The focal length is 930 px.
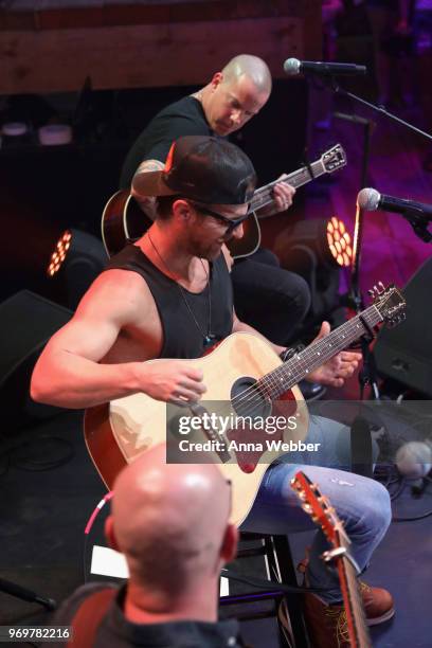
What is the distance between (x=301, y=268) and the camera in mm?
5547

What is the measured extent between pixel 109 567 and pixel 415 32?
665 centimetres

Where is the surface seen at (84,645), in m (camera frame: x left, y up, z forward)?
(0.26, -0.63, 1.82)

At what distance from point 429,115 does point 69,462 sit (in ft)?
17.1

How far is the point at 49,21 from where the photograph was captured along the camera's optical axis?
626 cm

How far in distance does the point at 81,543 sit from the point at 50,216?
2513 mm

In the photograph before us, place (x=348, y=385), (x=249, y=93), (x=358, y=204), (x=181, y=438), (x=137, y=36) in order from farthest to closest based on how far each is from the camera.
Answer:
(x=137, y=36) → (x=348, y=385) → (x=249, y=93) → (x=358, y=204) → (x=181, y=438)

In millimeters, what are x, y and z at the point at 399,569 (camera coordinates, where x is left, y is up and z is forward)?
(-734, -980, 3713)

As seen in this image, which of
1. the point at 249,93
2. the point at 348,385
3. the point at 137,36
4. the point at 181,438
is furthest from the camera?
the point at 137,36

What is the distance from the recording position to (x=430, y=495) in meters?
4.18

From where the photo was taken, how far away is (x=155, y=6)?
632 cm

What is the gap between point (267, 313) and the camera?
482cm

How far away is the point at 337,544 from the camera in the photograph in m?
2.29

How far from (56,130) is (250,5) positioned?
1674mm

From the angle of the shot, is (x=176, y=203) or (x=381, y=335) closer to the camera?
(x=176, y=203)

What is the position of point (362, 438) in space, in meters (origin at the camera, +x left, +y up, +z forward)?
(-0.56, -0.44, 3.54)

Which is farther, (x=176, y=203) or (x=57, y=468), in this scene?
(x=57, y=468)

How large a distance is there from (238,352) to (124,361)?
1.29 feet

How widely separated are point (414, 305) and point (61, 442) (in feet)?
6.33

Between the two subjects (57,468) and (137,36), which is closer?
(57,468)

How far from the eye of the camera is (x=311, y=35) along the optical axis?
251 inches

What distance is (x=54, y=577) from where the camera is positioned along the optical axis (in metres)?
3.76

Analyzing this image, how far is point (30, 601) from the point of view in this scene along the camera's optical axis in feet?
11.5
